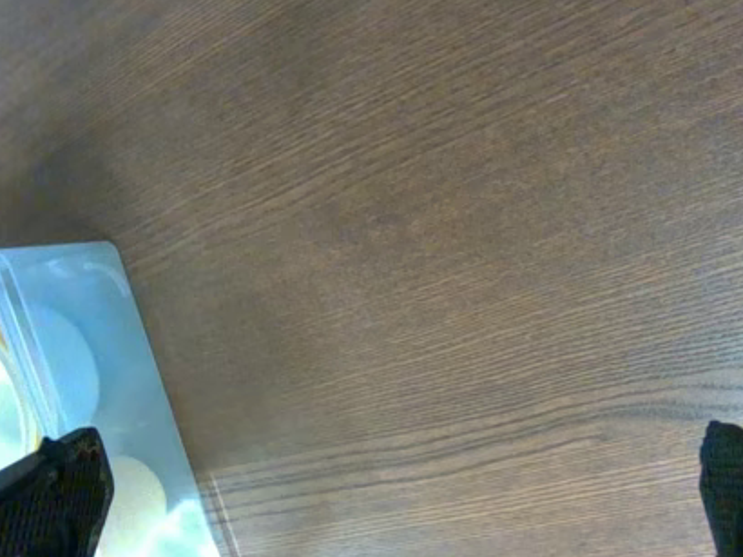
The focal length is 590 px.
Operator: Should the jaws be shifted right to match up with the container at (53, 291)? True or false?
Robot: false
Operator: How far does the hand have to reach forward to get level with the container, in centimeters? Round it.
Robot: ~22 cm
